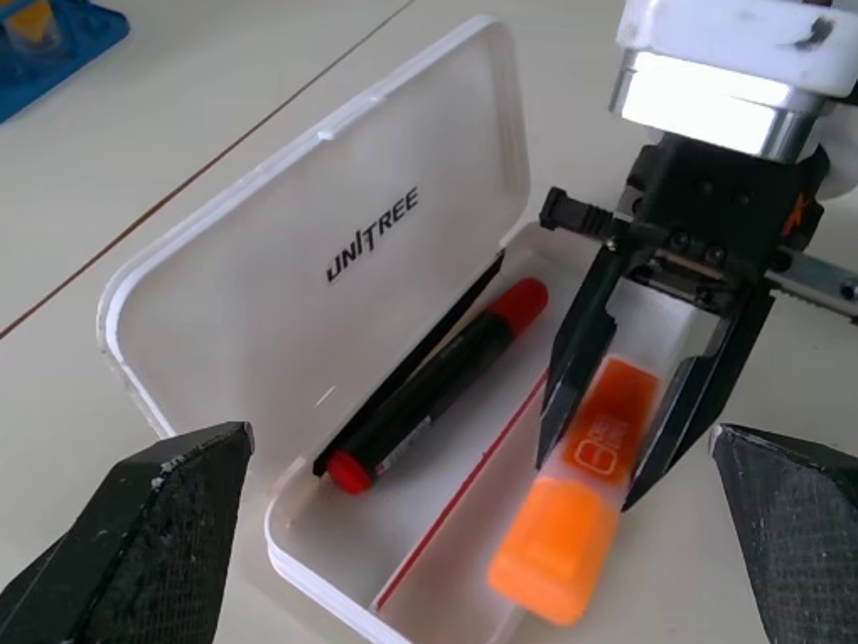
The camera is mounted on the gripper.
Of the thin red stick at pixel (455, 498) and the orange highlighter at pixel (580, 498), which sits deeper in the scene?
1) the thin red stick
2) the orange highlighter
1) the thin red stick
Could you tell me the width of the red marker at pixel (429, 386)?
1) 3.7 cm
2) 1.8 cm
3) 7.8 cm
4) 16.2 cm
2) 1.8 cm
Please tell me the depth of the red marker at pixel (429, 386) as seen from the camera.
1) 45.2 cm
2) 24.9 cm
2) 24.9 cm
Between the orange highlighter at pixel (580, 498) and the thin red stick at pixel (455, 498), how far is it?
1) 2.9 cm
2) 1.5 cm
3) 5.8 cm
3) 5.8 cm
